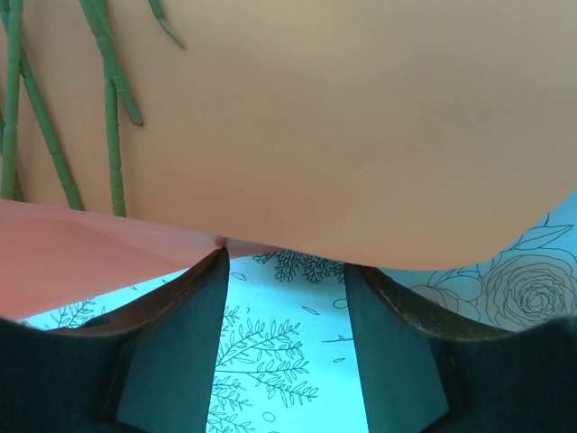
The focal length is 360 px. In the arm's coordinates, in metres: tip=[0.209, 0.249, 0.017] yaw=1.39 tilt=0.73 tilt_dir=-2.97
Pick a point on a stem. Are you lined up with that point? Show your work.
Stem: at (14, 17)
Going straight down, the gripper lands at: (292, 255)
Offset right in the image ~ -0.137 m
Offset up in the image ~ 0.107 m
Image right, in the arm's axes = (cos(yaw), sin(yaw)) = (cos(1.39), sin(1.39)) = (0.180, 0.984)
Image up, in the arm's axes = (-sin(yaw), cos(yaw)) = (-0.984, 0.180)
Move = offset right * image right + offset up * image up = -0.137 * (0.180, 0.984) + 0.107 * (-0.984, 0.180) = (-0.130, -0.116) m
Goal = tip + move = (0.209, 0.249) + (-0.130, -0.116) = (0.079, 0.133) m
Distance to move = sqrt((-0.130)**2 + (-0.116)**2) = 0.174 m
Lined up (within 0.02 m)? 0.174 >= 0.02, so no
